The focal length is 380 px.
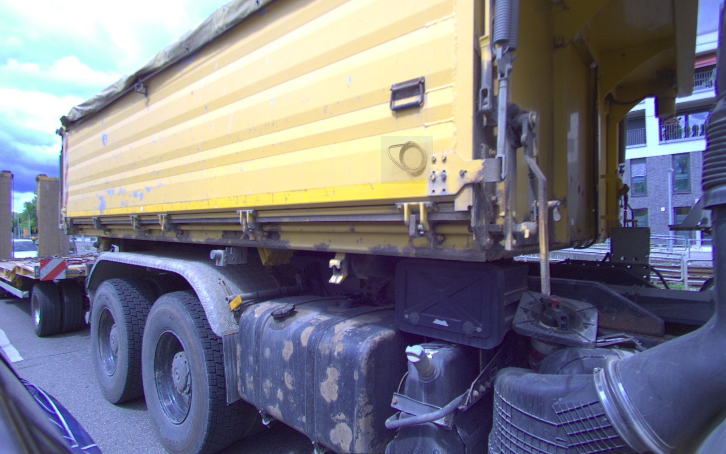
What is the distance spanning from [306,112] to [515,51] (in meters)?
0.80

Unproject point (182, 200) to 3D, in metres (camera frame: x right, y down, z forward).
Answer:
(-1.08, -0.15, 2.33)

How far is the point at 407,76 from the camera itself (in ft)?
3.99

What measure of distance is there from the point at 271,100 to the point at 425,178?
71 centimetres

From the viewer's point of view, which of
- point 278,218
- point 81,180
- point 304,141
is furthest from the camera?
point 81,180

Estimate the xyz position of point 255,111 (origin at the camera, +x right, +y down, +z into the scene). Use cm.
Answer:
(-43, -47, 158)

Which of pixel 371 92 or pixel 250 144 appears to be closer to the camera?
pixel 371 92

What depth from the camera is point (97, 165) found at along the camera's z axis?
10.7 ft

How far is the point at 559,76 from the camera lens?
124cm

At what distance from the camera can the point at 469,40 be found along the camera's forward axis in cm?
109

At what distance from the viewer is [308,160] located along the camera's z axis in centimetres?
190

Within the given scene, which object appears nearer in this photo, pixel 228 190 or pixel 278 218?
pixel 278 218

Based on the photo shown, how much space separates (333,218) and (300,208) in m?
0.15

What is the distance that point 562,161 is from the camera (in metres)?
1.17

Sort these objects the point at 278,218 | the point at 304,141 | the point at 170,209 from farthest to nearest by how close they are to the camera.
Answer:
the point at 170,209, the point at 304,141, the point at 278,218

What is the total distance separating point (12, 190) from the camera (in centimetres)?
1188

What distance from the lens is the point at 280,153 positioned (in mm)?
1929

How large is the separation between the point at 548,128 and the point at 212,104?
1.37 metres

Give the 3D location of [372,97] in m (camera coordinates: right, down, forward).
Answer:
(0.05, -0.44, 1.33)

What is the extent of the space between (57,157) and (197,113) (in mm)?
3357

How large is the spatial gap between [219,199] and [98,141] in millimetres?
1866

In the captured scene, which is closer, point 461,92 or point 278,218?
point 461,92

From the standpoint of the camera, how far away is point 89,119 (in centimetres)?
340
